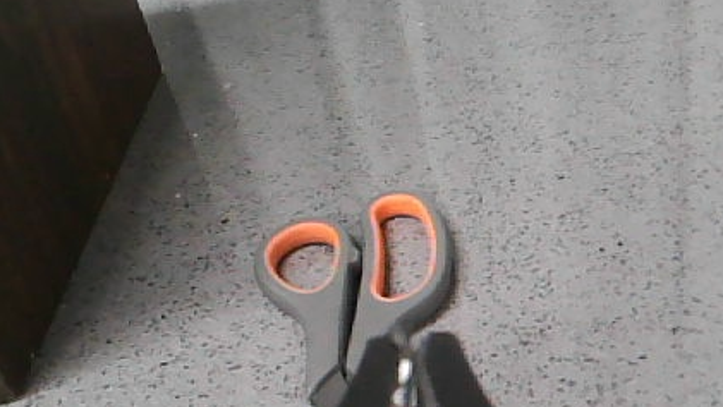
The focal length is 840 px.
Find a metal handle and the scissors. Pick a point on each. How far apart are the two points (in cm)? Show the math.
Metal handle: pixel (383, 313), depth ≈ 29.4 cm
Scissors: pixel (349, 308), depth ≈ 30.4 cm
Offset in the image plane ≈ 1.3 cm
Depth offset = 30.4 - 29.4 = 1.0 cm
Distance = √(offset in the image plane² + depth offset²) = √(1.3² + 1.0²) = 1.6 cm
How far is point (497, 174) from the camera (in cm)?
36.9
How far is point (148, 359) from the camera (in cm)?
30.9
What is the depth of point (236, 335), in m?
0.31
